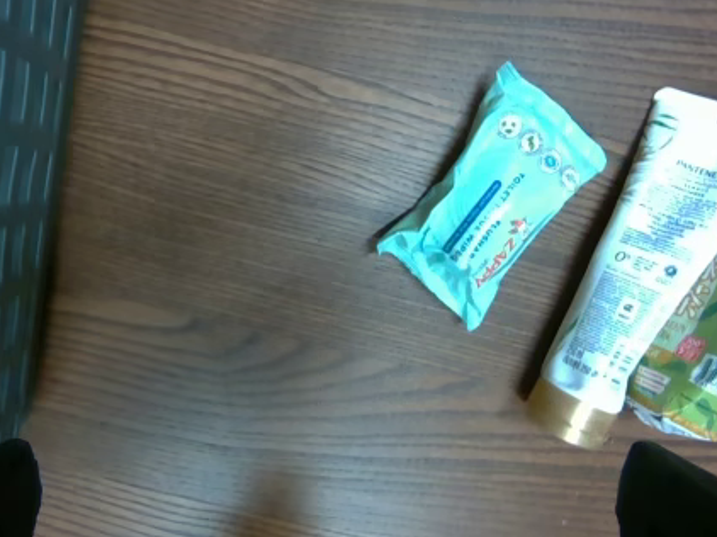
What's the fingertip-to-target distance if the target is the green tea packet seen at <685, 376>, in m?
~0.292 m
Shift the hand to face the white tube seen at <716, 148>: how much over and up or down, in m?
right 0.224 m / up 0.002 m
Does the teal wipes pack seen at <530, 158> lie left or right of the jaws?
right
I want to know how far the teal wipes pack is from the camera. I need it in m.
~0.305 m
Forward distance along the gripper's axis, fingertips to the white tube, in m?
~0.239 m
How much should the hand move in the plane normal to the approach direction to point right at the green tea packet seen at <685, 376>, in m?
right 0.203 m / down 0.111 m
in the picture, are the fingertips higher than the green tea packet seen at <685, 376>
no
